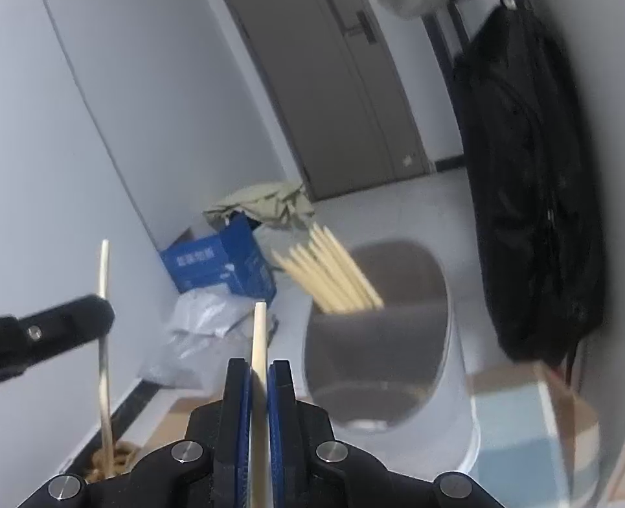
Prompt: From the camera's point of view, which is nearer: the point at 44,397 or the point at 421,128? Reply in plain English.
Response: Of the point at 421,128 and the point at 44,397, the one nearer the lens is the point at 44,397.

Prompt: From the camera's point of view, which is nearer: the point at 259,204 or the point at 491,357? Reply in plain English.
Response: Of the point at 491,357 and the point at 259,204, the one nearer the lens is the point at 491,357.

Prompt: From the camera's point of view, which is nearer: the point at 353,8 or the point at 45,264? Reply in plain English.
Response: Of the point at 45,264 and the point at 353,8, the one nearer the lens is the point at 45,264.

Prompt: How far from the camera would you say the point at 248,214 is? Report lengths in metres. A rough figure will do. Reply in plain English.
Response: The image puts the point at 248,214 at a depth of 1.6 m.

